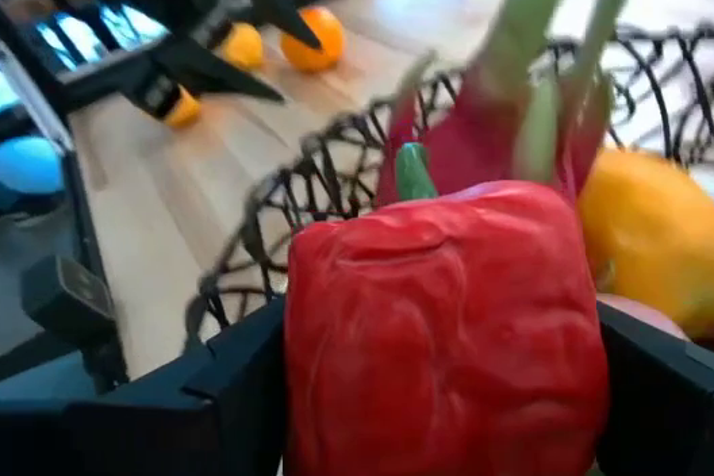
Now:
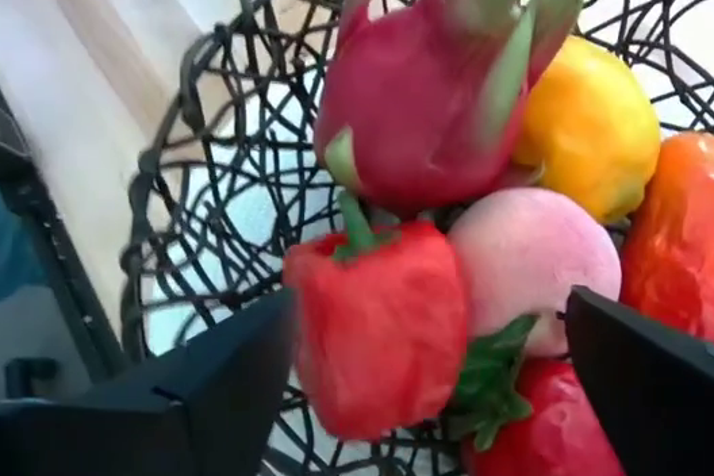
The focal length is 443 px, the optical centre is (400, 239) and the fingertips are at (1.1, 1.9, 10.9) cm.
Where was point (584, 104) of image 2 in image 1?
[639, 204]
